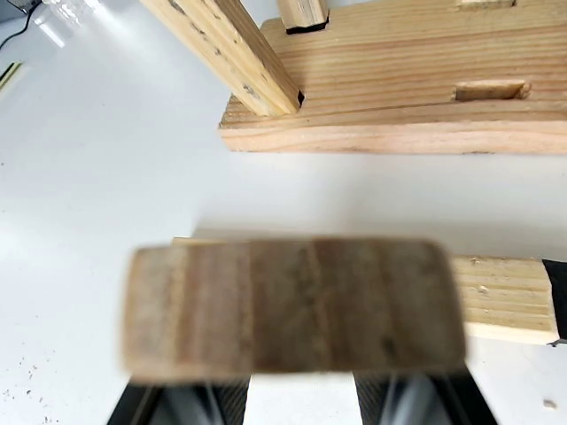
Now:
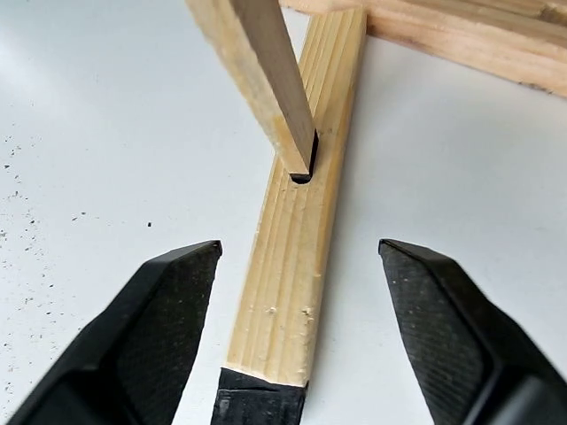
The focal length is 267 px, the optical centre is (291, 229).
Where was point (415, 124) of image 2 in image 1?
[391, 218]
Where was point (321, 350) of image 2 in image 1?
out of view
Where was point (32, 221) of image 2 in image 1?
out of view
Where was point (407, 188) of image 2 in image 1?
hidden
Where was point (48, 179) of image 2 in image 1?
[68, 386]
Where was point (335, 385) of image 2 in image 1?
out of view
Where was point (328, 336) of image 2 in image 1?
out of view
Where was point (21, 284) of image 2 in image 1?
out of view
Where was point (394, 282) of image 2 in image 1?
on the gripper
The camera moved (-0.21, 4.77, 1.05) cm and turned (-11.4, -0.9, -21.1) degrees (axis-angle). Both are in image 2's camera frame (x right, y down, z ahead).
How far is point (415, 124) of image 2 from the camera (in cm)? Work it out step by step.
Match in image 1: (391, 218)
Lens distortion: small
Without the rotation = (391, 218) rotated by (11.4, 0.9, 21.1) degrees = (404, 204)
Disparity in y = 204 − 124 = 80 px
Pixels from centre = 204 − 229 = -25 px
Depth = (focal length × move down − pixels from centre × move ahead) / disparity = (267 × 4.77 − (-25) × 1.05) / 80 = (1273.59 − (-26.25)) / 80 = 1299.84 / 80 = 16.2 cm
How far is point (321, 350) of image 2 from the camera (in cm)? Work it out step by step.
Match in image 1: out of view, so can't triangulate
Depth by eye ≈ 12.8 cm
